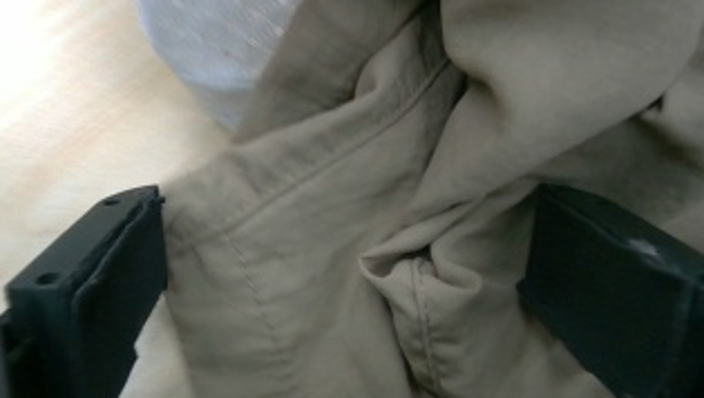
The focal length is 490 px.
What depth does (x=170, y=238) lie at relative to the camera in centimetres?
9.1

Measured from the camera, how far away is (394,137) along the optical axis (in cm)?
9.3

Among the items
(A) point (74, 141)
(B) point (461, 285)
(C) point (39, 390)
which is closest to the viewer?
(C) point (39, 390)

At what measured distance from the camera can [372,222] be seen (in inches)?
3.72

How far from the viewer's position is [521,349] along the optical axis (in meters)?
0.10

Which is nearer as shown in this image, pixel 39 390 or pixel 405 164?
pixel 39 390

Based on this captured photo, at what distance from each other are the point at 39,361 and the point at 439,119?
0.251 ft

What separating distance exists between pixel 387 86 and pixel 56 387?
0.07 meters

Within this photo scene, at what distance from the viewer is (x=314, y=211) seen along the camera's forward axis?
0.298 feet

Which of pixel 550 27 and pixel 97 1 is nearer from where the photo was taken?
pixel 550 27

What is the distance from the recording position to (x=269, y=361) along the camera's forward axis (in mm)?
87

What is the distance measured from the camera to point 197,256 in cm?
8.9

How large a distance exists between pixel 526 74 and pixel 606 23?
0.038 ft

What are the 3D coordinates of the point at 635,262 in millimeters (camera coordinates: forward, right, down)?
(70, 38, 9)

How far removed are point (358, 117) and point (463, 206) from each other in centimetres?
2.5

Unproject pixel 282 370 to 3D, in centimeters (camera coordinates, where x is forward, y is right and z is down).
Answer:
(8.8, -1.3, 3.1)

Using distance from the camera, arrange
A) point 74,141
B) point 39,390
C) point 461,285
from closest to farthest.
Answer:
point 39,390, point 461,285, point 74,141

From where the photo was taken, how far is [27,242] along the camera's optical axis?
10.9 cm

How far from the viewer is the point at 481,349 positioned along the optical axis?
3.55 inches

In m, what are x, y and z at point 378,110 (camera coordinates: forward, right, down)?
(0.089, 0.005, -0.016)

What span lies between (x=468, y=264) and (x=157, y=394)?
0.06 meters

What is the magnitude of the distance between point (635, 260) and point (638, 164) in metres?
0.03

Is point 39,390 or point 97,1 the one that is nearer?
point 39,390
